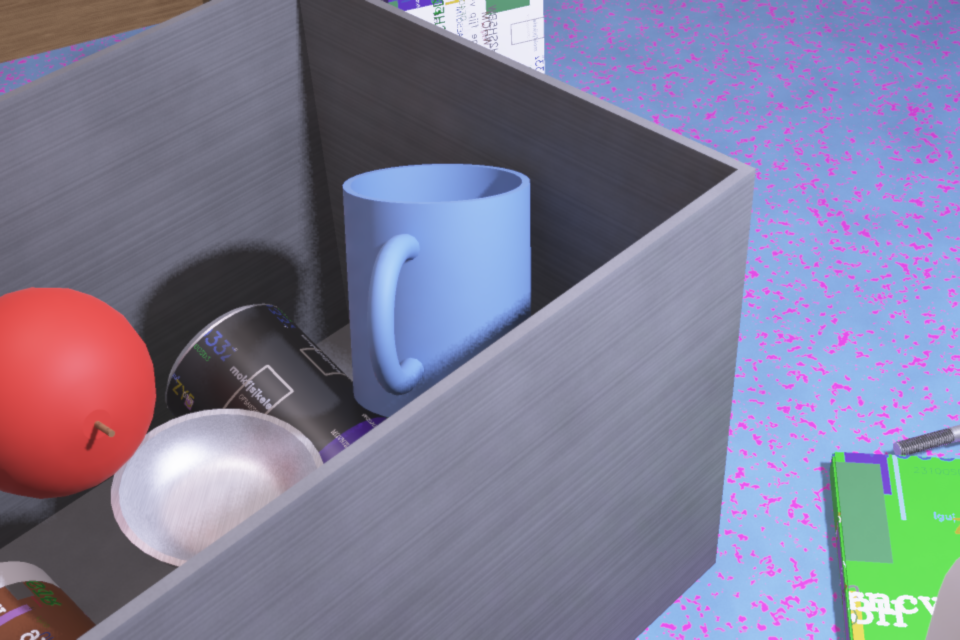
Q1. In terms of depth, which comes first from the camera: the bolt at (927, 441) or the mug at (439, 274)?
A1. The mug.

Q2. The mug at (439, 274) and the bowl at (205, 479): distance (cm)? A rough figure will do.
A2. Roughly 13 cm.

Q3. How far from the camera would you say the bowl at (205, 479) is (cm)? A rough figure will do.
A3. Roughly 53 cm.

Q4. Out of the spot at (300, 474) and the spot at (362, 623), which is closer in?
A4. The spot at (362, 623).

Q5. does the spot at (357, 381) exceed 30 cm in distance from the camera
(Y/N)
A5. Y.

